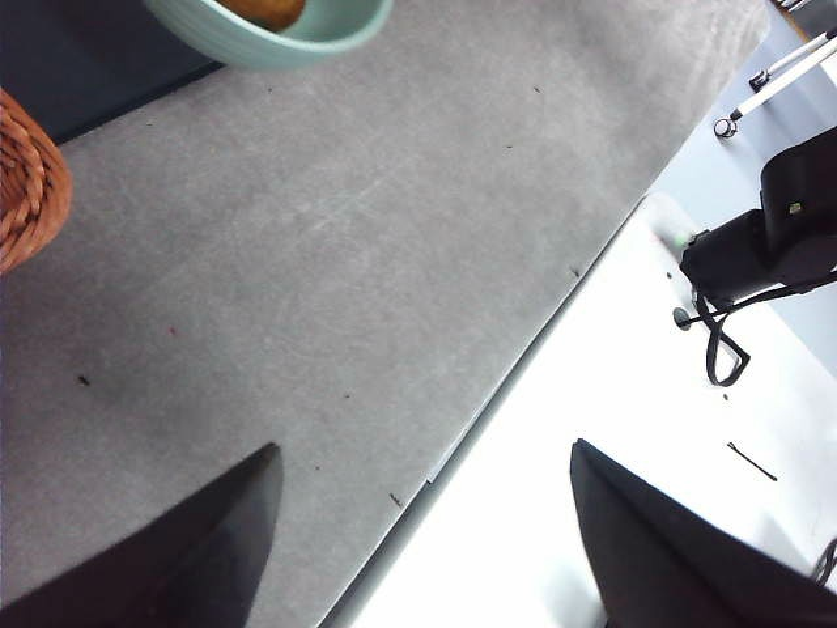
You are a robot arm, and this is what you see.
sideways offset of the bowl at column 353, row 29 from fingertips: 36 millimetres to the left
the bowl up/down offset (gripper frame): 99 millimetres up
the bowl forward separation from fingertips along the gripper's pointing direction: 206 millimetres
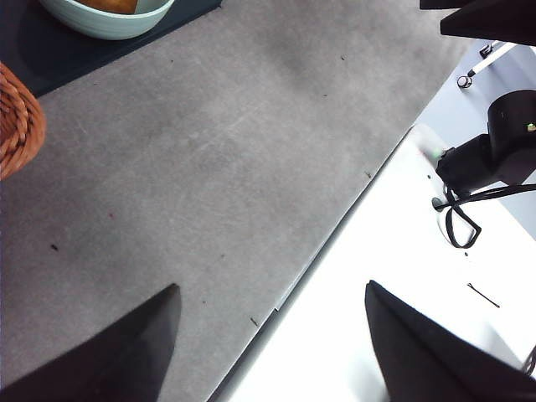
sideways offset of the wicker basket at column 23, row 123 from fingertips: 146 millimetres to the left
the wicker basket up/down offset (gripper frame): 36 millimetres up
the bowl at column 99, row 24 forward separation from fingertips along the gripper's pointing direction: 214 millimetres
